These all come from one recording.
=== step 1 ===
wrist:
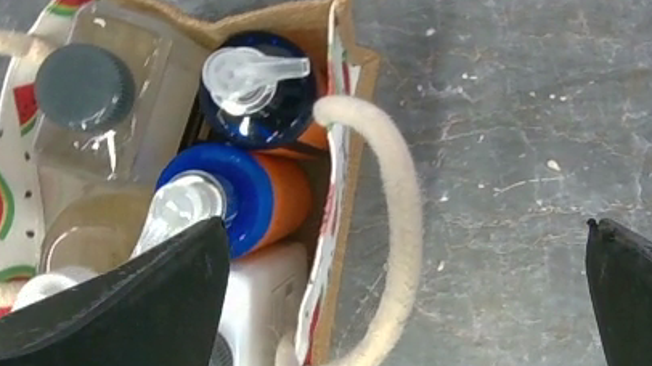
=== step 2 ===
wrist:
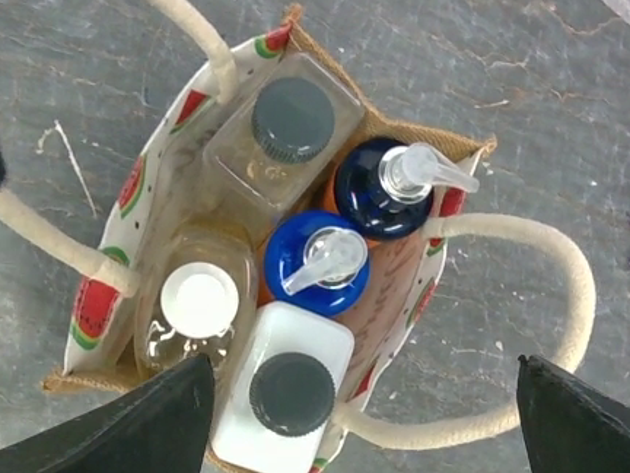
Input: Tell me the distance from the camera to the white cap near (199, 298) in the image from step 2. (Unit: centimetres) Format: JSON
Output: {"result_cm": 22.0}
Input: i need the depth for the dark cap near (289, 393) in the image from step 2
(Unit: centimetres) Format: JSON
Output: {"result_cm": 23.8}
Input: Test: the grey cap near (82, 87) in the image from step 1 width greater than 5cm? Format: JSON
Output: {"result": false}
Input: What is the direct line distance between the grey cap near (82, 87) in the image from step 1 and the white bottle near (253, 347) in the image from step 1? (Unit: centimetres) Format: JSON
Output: {"result_cm": 12.5}
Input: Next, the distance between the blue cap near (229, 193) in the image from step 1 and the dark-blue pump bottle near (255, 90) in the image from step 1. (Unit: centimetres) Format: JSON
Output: {"result_cm": 4.6}
